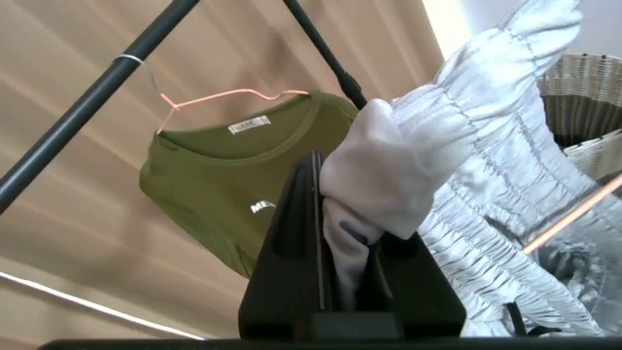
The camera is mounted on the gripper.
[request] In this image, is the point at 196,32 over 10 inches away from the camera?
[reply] Yes.
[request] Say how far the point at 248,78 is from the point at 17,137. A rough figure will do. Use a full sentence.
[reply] The 3D distance between the point at 248,78 and the point at 17,137 comes to 16 inches.
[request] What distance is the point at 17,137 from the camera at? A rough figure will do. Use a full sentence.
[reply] In this image, the depth of the point at 17,137 is roughly 18 inches.
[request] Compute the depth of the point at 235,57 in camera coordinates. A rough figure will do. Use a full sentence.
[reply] In this image, the depth of the point at 235,57 is roughly 26 inches.
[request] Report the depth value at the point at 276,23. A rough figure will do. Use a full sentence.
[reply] From the look of it, the point at 276,23 is 28 inches from the camera.
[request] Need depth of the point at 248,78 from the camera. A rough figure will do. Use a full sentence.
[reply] The distance from the camera to the point at 248,78 comes out to 27 inches.
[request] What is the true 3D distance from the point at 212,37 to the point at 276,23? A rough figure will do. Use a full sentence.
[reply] The estimated distance from the point at 276,23 to the point at 212,37 is 6 inches.
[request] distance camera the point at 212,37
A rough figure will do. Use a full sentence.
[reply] From the look of it, the point at 212,37 is 25 inches from the camera.
